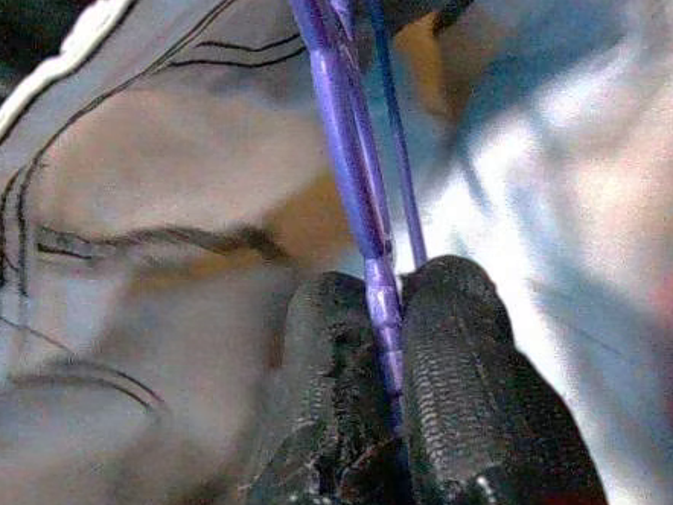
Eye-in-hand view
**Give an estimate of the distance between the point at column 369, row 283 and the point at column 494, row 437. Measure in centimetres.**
About 3.5 centimetres

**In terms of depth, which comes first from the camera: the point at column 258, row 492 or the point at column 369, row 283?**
The point at column 258, row 492

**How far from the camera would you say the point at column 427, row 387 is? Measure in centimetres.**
About 6.5 centimetres

